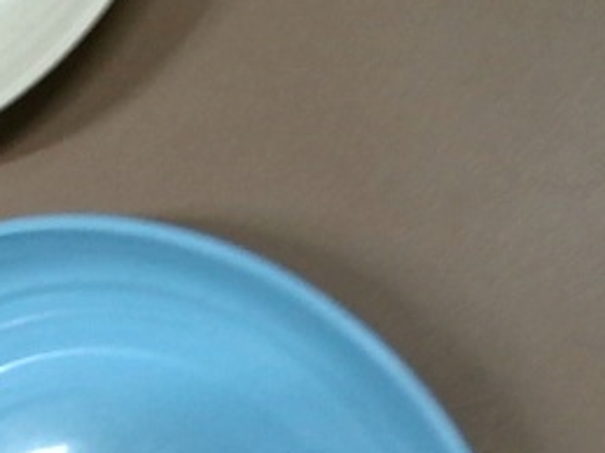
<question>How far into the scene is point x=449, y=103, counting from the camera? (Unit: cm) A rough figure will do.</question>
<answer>21 cm</answer>
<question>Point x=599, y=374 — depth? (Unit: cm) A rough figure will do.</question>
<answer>20 cm</answer>
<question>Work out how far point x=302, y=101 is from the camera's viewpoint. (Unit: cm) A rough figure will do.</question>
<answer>22 cm</answer>
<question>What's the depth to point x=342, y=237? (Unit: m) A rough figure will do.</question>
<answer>0.21 m</answer>
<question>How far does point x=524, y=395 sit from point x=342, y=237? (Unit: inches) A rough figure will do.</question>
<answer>2 in</answer>
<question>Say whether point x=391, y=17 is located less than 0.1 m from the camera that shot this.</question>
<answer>no</answer>
